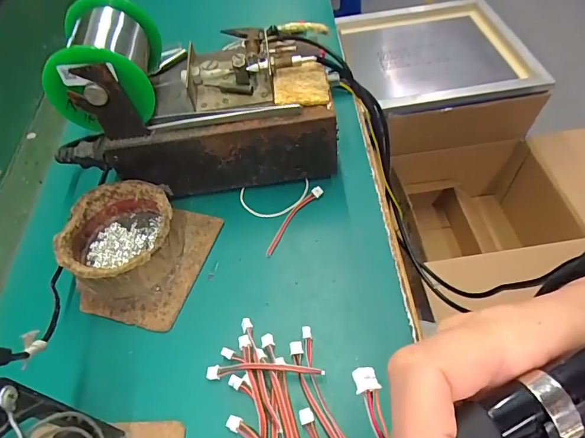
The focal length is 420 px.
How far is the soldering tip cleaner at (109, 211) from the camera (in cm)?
31.8
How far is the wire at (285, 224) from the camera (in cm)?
33.8
